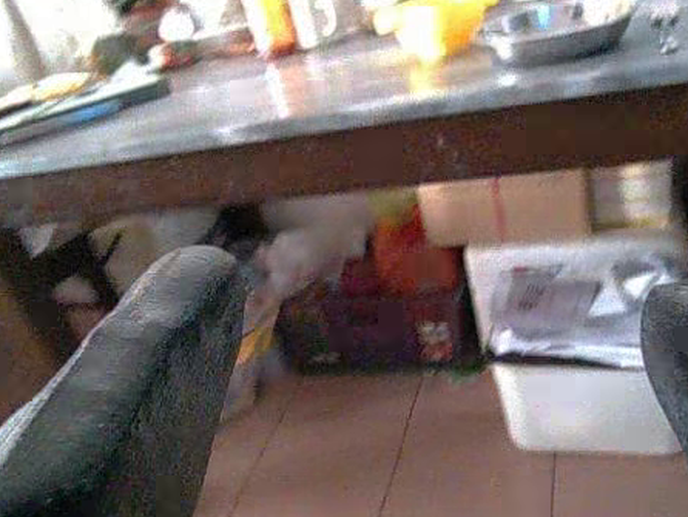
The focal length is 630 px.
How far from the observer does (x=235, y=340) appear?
0.330 ft

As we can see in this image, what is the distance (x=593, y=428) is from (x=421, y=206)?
0.481 m

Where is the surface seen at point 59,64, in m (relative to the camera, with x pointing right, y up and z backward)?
(-0.616, 0.424, -1.411)

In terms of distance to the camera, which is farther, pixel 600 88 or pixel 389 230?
pixel 389 230

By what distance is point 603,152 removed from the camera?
0.547 m

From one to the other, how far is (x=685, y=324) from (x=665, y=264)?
3.237ft

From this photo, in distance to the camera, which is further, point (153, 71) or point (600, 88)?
point (153, 71)

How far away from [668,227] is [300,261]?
28.11 inches

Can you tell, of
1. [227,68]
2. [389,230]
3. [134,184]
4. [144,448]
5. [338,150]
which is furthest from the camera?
[389,230]

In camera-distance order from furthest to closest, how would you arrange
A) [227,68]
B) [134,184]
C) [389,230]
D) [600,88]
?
[389,230] → [227,68] → [134,184] → [600,88]

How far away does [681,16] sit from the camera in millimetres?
588

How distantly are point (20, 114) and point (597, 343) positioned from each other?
87.5 centimetres

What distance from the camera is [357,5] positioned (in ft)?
3.019

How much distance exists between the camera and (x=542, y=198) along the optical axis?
1054 millimetres

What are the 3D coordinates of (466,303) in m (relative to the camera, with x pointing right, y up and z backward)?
(0.252, -0.091, -1.251)

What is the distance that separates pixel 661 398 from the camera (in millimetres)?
95

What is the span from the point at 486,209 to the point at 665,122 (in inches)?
22.79

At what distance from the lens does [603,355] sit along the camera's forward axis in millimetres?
881

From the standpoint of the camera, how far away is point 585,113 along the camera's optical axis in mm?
530

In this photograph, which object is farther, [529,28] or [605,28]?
[529,28]

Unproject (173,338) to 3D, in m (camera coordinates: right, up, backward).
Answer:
(-0.020, -0.009, -0.075)

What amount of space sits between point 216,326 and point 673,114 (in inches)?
20.98

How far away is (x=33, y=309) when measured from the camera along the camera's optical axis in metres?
0.945
